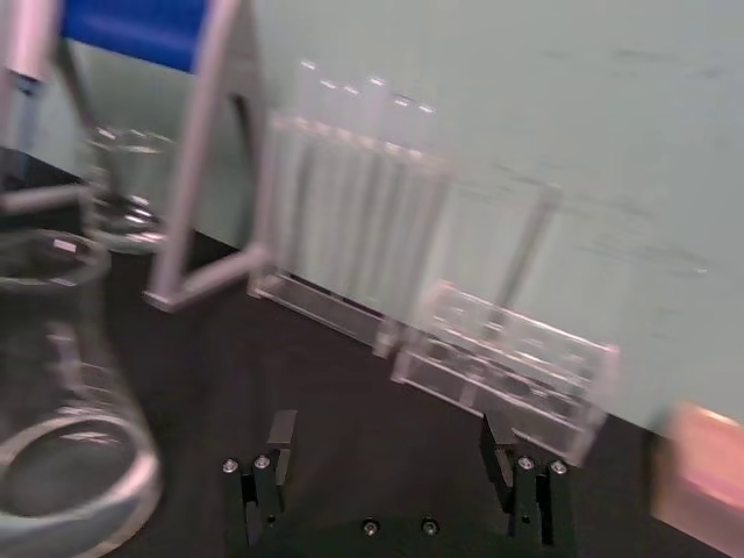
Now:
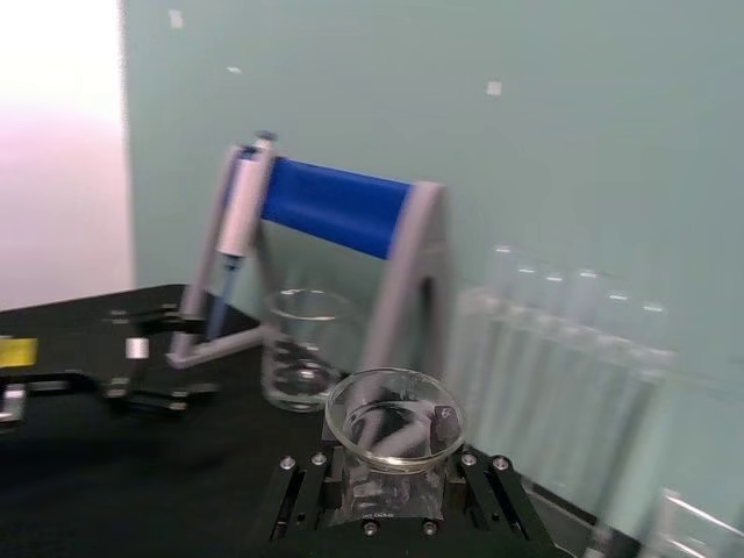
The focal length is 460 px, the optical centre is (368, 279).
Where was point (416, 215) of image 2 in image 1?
[219, 22]
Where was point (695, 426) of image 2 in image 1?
[467, 227]
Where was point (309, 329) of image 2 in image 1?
[127, 161]
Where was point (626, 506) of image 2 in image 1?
[420, 305]
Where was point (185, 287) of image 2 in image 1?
out of view
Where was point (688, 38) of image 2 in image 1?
out of view
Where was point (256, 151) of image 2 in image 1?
out of view
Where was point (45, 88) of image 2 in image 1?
out of view
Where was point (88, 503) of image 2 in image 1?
out of view
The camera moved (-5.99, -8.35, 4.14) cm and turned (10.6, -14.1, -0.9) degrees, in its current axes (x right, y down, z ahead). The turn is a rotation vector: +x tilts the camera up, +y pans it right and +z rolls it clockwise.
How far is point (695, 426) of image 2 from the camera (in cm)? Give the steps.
Match in image 1: (467, 227)
Lens distortion: small
With the camera's turn undone = (467, 227) rotated by (-10.6, 14.1, 0.9) degrees = (595, 315)
Shift in y = 315 − 426 = -111 px
Pixels from centre = 315 − 279 = 36 px
Depth = (focal length × move down − pixels from centre × move ahead) / shift = (460 × (-8.35) − 36 × 4.14) / (-111) = (-3841 − 149.04) / (-111) = -3990.04 / (-111) = 35.9 cm
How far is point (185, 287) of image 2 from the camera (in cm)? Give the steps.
Match in image 1: out of view, so can't triangulate
Estimated depth ≈ 81.5 cm
